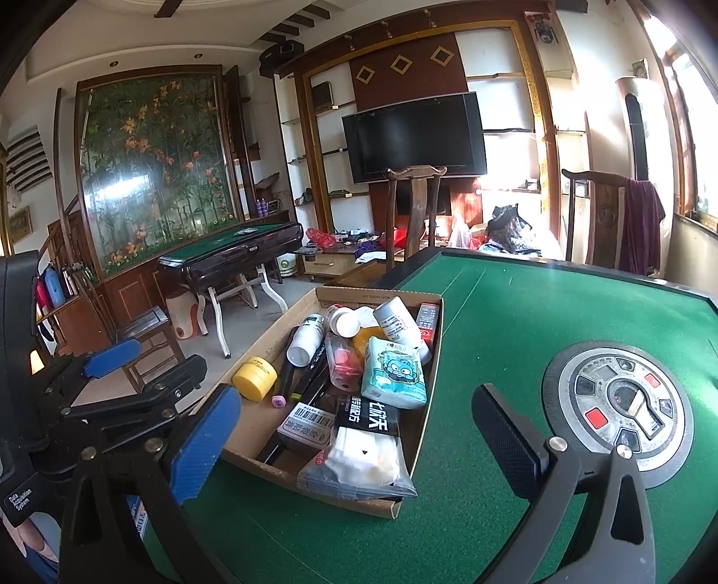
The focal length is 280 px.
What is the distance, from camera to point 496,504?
145 millimetres

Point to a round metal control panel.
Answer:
(617, 404)

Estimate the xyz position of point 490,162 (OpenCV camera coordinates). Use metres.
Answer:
(1.057, -1.122, 1.792)

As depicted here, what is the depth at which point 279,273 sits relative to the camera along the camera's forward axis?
2.97 metres

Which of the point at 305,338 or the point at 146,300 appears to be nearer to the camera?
the point at 305,338

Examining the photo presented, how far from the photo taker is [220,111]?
2.45m

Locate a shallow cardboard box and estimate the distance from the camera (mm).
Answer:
(265, 342), 332 mm

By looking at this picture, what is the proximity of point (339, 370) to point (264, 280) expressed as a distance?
72.53 inches

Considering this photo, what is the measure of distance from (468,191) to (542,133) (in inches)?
32.56

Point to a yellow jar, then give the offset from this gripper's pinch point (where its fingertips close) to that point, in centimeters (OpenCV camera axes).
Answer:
(255, 378), offset (-10.4, 3.9, 13.4)

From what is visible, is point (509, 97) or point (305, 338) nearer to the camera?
point (305, 338)

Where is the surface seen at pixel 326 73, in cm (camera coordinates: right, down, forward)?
(-30.5, -240.4, 213.3)

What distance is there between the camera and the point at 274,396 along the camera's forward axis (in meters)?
0.26

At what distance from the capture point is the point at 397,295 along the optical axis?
404 millimetres

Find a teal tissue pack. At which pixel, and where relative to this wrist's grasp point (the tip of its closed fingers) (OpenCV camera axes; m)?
[394, 374], offset (0.032, 0.024, 0.106)

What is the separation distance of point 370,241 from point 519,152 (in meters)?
1.57

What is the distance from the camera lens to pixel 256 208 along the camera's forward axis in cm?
311.9

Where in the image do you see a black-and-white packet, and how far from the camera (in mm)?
[366, 443], 162 mm

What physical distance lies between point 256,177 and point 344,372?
355.8 cm

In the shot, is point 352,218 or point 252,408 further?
point 352,218

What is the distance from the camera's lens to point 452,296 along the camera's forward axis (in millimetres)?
460

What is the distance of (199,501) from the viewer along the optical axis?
17.0cm
